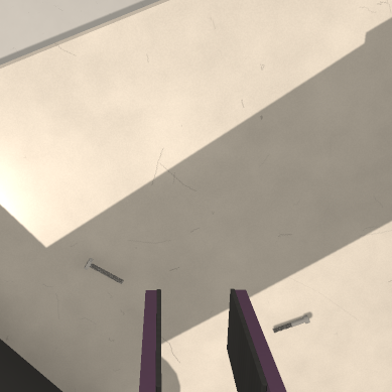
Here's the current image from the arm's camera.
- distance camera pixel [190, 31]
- About 18.5 centimetres from the camera.
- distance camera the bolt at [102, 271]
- About 21.5 centimetres from the camera.
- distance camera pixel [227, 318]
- About 23.6 centimetres from the camera.
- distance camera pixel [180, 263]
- About 22.3 centimetres from the camera.
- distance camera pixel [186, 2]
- About 18.1 centimetres from the camera.
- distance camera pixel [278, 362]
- About 24.9 centimetres from the camera.
